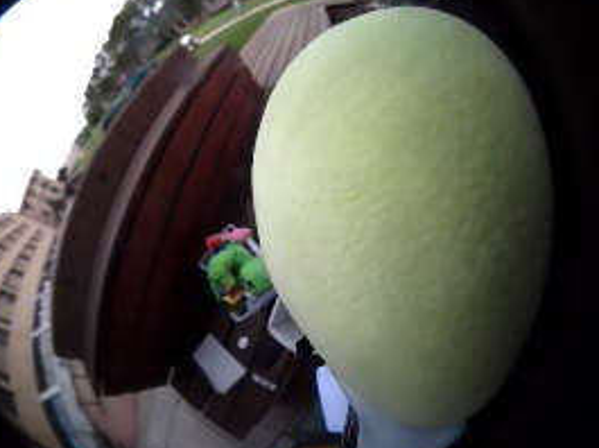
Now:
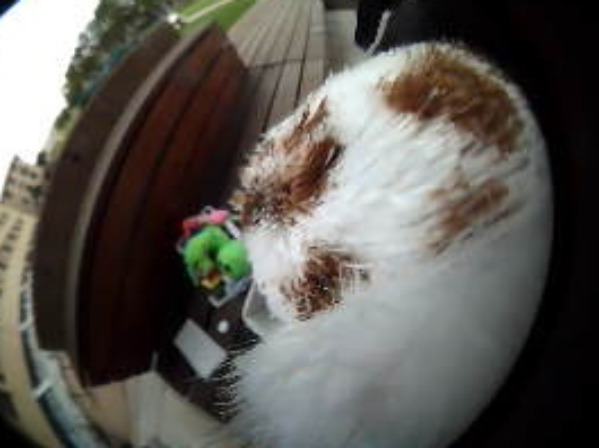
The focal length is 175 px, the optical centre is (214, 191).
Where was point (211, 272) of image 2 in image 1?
[233, 288]
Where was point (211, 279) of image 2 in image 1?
[233, 295]
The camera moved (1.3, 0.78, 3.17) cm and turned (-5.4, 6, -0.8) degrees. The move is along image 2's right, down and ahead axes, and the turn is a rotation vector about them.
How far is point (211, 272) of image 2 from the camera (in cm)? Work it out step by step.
Same point in image 1: (233, 288)
Lens distortion: too large to triangulate
Estimated depth ≈ 66.7 cm
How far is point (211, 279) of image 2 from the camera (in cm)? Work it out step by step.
Same point in image 1: (233, 295)
Lens distortion: too large to triangulate
Estimated depth ≈ 67.8 cm
